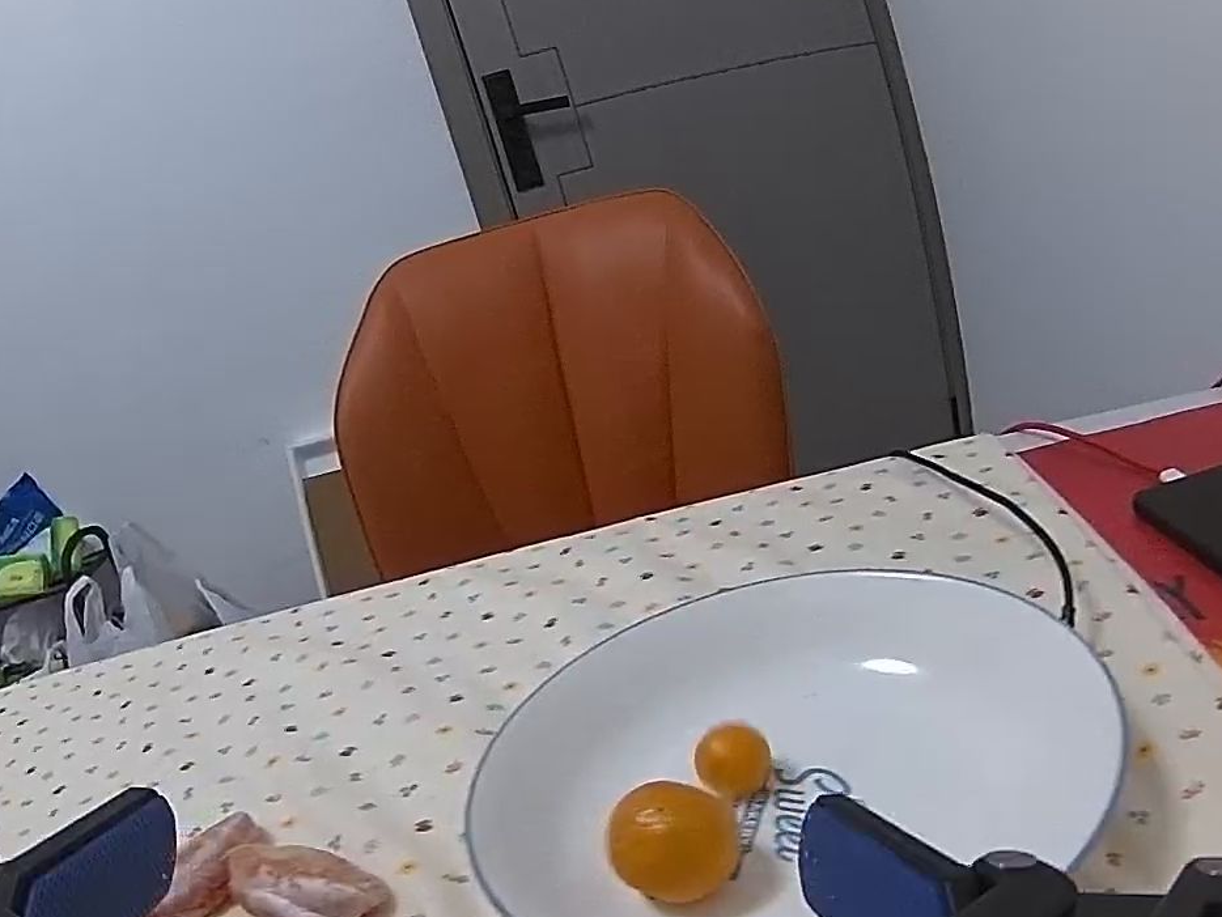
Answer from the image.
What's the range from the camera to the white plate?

31.1 cm

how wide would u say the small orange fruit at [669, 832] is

3.7 cm

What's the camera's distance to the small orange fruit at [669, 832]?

26.8 cm

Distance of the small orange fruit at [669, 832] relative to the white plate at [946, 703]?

12.0 cm

